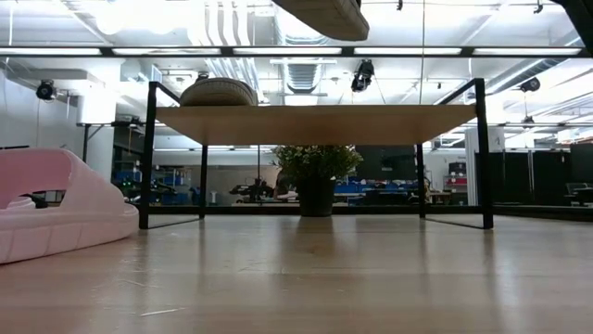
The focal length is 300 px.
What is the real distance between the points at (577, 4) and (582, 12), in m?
0.013
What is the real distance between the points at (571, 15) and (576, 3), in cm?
2.1
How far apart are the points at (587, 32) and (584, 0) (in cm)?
4.3
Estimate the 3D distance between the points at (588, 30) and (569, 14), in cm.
4.0
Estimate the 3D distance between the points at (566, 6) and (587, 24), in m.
0.044
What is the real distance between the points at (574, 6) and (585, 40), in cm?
4.8
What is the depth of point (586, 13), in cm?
40.1
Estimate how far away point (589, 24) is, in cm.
40.4
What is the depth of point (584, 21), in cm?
41.1
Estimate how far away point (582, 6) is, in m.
0.405
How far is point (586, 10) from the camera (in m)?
0.401
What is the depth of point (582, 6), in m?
0.404
